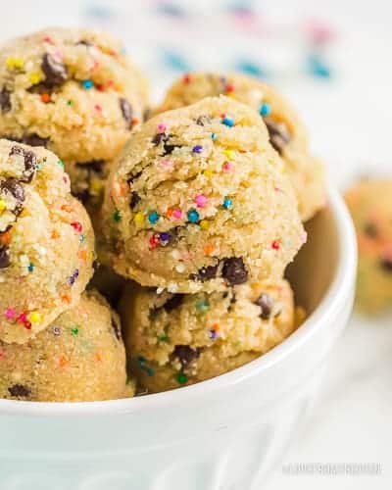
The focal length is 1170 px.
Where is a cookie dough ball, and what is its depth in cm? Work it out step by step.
Pixel: (202, 201)
Edge pixels: (114, 250), (278, 158)
Apparent size = √((278 - 114)² + (250 - 158)²) = 188 px
Physical size ≈ 4.1 cm
Depth = focal length × physical size / apparent size = 1170 × 4.1 / 188 = 25.5 cm
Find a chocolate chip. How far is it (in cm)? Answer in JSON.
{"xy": [27, 162], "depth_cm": 24.7}
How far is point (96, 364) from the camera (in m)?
0.26
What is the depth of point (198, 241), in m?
0.25
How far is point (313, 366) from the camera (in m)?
0.27
